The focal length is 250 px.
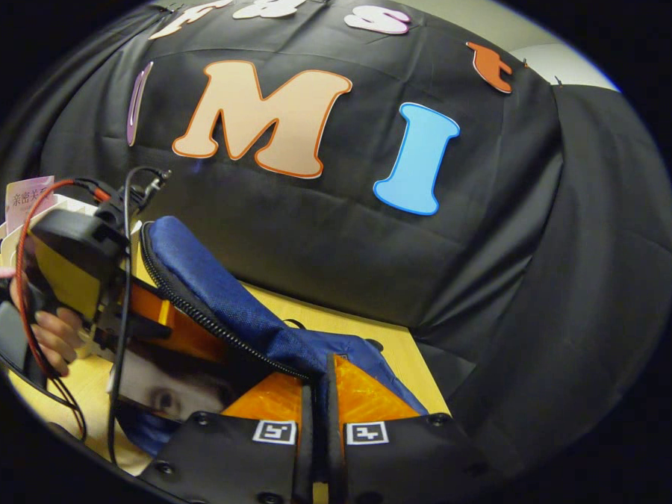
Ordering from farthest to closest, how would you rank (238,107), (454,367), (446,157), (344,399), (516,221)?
(454,367) → (516,221) → (446,157) → (238,107) → (344,399)

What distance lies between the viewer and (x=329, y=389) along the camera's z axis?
94 millimetres

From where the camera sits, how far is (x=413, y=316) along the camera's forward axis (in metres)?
0.640

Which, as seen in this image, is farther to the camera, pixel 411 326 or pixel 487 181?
pixel 411 326

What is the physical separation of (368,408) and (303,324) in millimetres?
476

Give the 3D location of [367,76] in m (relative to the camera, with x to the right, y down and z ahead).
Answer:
(0.082, -0.472, 0.414)

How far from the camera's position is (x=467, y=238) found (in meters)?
0.581

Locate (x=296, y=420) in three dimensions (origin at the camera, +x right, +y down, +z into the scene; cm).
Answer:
(-1.5, 7.4, 7.0)

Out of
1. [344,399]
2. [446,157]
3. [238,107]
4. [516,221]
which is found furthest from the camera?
[516,221]

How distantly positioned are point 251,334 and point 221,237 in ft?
1.702

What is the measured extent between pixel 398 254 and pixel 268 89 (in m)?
0.552

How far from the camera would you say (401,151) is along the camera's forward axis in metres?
0.498

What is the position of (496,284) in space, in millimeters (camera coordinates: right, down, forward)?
(512, 116, 629)

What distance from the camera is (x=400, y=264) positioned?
586mm

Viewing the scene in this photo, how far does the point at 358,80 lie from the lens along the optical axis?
0.417 meters

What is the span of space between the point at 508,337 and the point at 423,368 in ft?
1.339

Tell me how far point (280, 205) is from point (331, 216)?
0.396 ft

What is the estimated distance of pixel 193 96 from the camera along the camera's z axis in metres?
0.395

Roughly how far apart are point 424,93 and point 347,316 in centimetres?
70.6

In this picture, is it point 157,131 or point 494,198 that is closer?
point 157,131

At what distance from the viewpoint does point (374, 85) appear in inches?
16.83

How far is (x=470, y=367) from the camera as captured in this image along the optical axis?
66.2 cm
